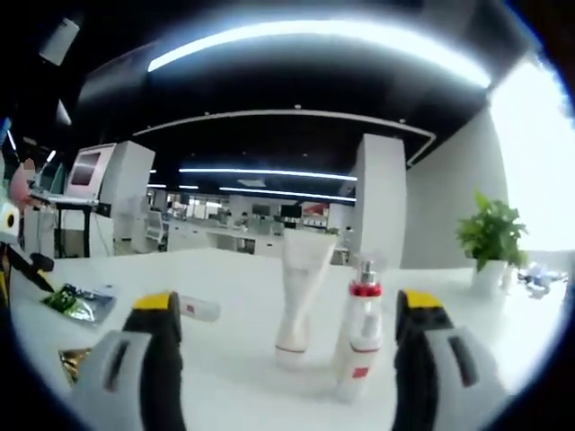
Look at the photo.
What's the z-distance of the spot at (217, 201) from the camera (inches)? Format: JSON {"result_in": 191}
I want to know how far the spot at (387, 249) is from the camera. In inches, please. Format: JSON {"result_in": 94}
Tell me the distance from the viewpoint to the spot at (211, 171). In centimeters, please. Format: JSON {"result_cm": 462}
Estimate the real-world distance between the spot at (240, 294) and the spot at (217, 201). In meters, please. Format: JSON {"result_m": 4.77}
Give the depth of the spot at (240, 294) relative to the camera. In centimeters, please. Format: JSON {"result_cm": 45}
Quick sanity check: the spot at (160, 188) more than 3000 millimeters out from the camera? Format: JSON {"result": true}
